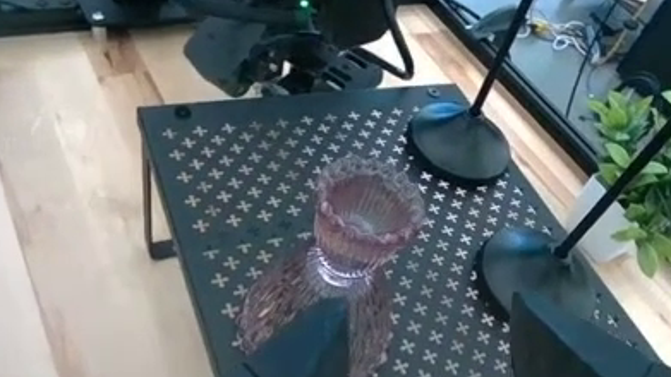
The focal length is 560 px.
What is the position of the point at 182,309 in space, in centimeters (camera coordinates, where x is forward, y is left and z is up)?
(39.1, 10.4, -8.4)

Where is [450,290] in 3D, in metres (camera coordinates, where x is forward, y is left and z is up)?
(0.283, -0.060, -0.053)

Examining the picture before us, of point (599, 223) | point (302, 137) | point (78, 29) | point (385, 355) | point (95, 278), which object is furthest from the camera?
point (78, 29)

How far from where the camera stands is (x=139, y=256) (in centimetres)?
41.3

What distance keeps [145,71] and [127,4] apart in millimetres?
77

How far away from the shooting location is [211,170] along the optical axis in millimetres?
302

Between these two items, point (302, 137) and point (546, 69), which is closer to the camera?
point (302, 137)

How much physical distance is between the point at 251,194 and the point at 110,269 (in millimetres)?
163

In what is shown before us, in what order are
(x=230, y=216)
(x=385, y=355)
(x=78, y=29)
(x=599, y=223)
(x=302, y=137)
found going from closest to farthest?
1. (x=385, y=355)
2. (x=230, y=216)
3. (x=302, y=137)
4. (x=599, y=223)
5. (x=78, y=29)

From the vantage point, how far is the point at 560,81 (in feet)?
7.775

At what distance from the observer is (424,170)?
0.338 meters

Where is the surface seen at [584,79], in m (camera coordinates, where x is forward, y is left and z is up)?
(2.422, -1.113, 0.487)

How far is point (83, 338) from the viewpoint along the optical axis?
0.364 metres

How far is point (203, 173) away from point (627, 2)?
10.021 feet

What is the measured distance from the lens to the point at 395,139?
350 millimetres

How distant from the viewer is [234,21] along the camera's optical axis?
16.10 inches

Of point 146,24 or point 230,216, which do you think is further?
point 146,24

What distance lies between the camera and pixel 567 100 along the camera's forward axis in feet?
7.485

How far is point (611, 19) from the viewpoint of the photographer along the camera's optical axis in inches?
107.95

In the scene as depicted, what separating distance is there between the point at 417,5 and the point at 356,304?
63.1 centimetres

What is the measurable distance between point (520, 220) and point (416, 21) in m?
0.468

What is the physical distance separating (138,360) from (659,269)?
47.5 centimetres
